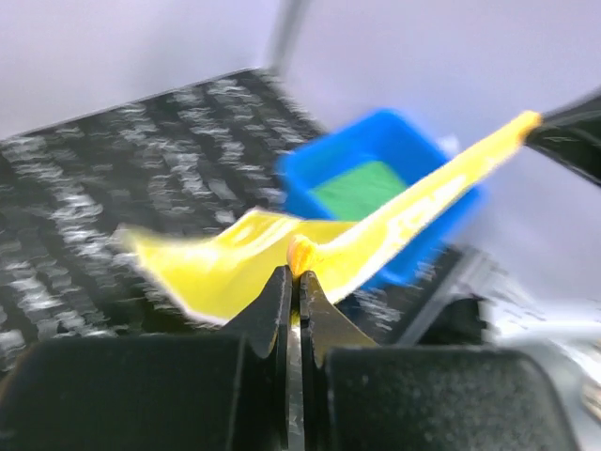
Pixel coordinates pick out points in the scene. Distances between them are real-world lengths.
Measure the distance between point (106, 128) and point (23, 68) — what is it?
0.159 metres

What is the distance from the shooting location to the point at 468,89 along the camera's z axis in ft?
2.453

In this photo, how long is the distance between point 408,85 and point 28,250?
2.607 ft

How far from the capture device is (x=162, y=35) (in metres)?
0.729

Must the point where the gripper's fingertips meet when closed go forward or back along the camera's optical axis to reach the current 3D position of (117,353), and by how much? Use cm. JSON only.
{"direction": "back", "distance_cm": 11.6}

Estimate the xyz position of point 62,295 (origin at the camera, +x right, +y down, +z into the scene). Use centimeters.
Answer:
(-35.2, 9.8, 53.2)

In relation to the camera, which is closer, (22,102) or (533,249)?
(22,102)

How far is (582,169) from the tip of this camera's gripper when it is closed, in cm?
26.2

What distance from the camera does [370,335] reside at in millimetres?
669

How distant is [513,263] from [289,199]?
22.40 inches

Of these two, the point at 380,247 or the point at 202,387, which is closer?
the point at 202,387

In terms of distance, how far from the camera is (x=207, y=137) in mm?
793

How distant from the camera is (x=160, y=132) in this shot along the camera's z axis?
759 millimetres

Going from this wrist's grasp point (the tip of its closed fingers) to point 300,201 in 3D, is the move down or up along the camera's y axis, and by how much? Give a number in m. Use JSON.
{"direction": "up", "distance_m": 0.068}

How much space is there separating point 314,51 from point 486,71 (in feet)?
1.398

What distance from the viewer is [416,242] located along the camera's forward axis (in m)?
0.712

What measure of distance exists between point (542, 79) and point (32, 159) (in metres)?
0.918

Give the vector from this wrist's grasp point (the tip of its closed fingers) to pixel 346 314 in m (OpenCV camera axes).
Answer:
(0.085, 0.138, 0.528)

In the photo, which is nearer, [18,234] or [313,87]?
[18,234]

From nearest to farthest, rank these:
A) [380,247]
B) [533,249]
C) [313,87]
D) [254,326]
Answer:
[254,326], [380,247], [533,249], [313,87]

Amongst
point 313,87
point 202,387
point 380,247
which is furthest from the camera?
point 313,87

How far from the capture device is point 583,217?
712mm

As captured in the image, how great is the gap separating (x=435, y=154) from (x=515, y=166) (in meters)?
0.166

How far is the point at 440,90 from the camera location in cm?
78.3

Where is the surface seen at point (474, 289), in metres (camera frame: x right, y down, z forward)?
(0.389, 0.137, 0.820)

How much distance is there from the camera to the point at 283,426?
0.071 meters

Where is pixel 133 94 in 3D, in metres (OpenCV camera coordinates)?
(-0.364, -0.291, 0.787)
